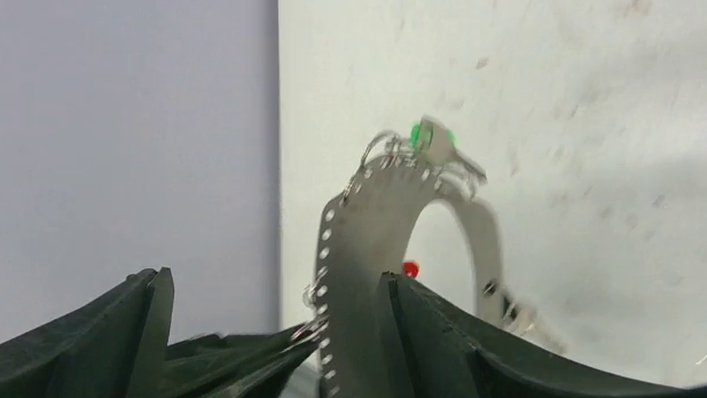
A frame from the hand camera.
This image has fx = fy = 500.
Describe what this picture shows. A flat grey metal piece with a row of holes along its edge, metal rings and a small key-like item attached, is seen between dark gripper fingers in front of a marked whitish surface.
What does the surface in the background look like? It is a whitish surface with scattered smudges and marks, next to a plain grey-lilac area on the left.
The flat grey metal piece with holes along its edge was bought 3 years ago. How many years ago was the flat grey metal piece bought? It was bought 3 years ago.
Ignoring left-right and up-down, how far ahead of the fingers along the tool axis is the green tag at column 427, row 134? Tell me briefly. 0.118 m from the fingertips.
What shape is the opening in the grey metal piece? The opening is a tall arch with a rounded top.
